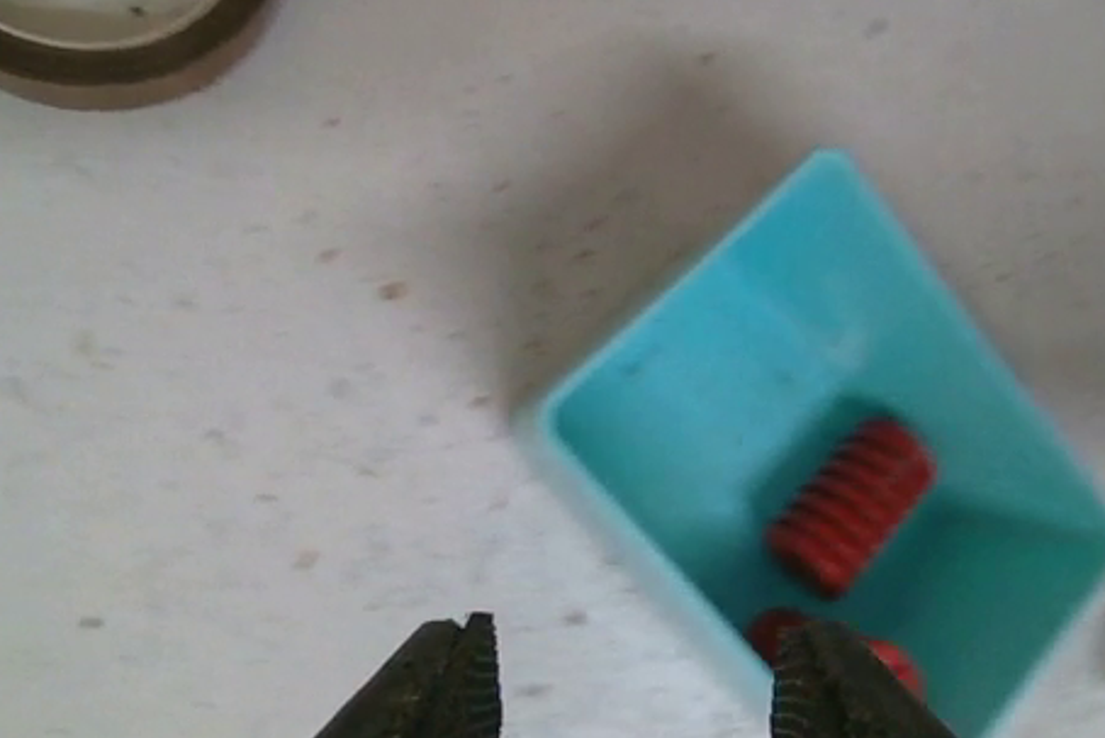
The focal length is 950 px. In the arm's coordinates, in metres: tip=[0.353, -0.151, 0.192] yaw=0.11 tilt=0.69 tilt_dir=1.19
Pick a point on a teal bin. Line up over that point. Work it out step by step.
Teal bin: at (811, 327)
Going straight down, the gripper lands at: (418, 556)
Gap right in the picture ≈ 0.119 m
Gap up in the picture ≈ 0.067 m
Picture right, in the arm's axes = (cos(yaw), sin(yaw)) = (cos(0.11), sin(0.11)) = (0.994, 0.110)
Picture up, in the arm's axes = (-sin(yaw), cos(yaw)) = (-0.110, 0.994)
Move = gap right × picture right + gap up × picture up = 0.119 × (0.994, 0.110) + 0.067 × (-0.110, 0.994) = (0.111, 0.080) m
New position = tip + move = (0.353, -0.151) + (0.111, 0.080) = (0.464, -0.071) m
Distance to move = √(0.111² + 0.080²) = 0.137 m
Lined up already (within 0.02 m)? 0.137 ≥ 0.02, so no
